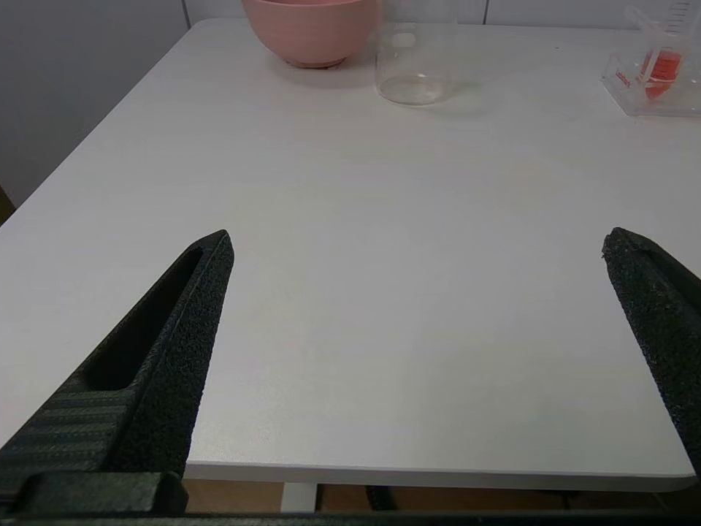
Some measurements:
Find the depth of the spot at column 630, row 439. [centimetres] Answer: Around 20.9 cm.
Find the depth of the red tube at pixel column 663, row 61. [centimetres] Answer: Around 44.2 cm.
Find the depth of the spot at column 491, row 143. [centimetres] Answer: Around 39.6 cm.
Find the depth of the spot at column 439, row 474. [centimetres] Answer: Around 20.5 cm.
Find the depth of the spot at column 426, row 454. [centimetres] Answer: Around 21.0 cm.
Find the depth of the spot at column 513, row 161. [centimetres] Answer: Around 37.5 cm.
